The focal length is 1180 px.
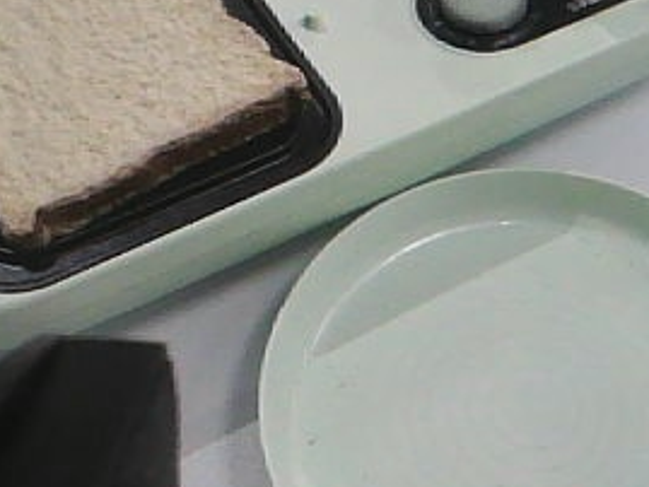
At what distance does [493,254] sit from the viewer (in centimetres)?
44.0

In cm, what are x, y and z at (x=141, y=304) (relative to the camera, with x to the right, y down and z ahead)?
(-6.1, 2.0, 41.4)

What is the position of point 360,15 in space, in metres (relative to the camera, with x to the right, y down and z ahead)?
(0.013, -0.086, 0.445)

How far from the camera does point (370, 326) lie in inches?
16.73

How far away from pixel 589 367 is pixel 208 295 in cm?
14.1

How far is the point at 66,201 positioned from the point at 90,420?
295mm

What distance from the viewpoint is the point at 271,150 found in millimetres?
407

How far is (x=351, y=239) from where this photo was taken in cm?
43.0

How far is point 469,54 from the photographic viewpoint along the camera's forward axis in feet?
1.409

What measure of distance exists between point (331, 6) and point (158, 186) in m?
0.102

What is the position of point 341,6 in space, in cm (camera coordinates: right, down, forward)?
(0.6, -9.1, 44.8)

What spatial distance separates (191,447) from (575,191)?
0.545 ft

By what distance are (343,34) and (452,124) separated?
5.7 centimetres

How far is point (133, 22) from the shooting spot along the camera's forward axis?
421 millimetres

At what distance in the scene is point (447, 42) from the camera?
0.431 m

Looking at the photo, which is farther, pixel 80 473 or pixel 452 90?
pixel 452 90

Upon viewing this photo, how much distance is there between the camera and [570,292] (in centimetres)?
42.9

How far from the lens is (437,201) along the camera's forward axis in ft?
1.447

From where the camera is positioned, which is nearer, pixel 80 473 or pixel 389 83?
pixel 80 473

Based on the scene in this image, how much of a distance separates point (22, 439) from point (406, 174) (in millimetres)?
336
